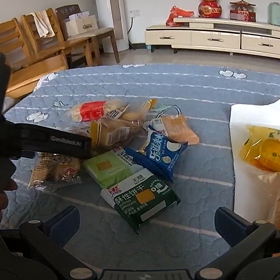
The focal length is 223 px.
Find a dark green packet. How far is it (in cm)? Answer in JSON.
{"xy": [145, 201], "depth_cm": 20.7}
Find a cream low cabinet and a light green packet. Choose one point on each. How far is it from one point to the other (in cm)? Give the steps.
Cream low cabinet: pixel (234, 40), depth ~ 200.2 cm
Light green packet: pixel (108, 169), depth ~ 24.1 cm
Gap in the image plane ~ 157.8 cm
Depth gap = 200.2 - 24.1 = 176.1 cm
Distance = sqrt(gap in the image plane**2 + depth gap**2) = sqrt(157.8**2 + 176.1**2) = 236.5 cm
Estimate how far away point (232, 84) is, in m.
0.427
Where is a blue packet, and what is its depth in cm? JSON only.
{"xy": [160, 156], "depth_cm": 25.4}
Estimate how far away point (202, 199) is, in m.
0.218
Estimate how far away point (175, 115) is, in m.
0.345
